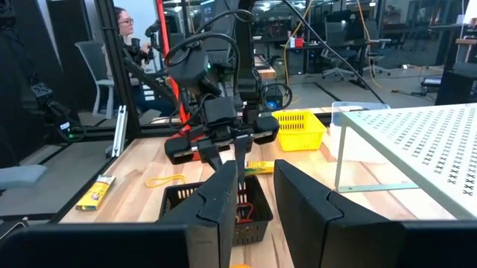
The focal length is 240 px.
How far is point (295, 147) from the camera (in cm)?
59.8
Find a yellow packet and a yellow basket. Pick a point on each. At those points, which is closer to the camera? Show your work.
Yellow packet: pixel (90, 202), depth: about 44.0 cm
Yellow basket: pixel (299, 141), depth: about 58.9 cm
Comparison: 44.0 < 58.9
Answer: yellow packet
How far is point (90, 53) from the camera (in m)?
2.18
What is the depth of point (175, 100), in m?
0.65
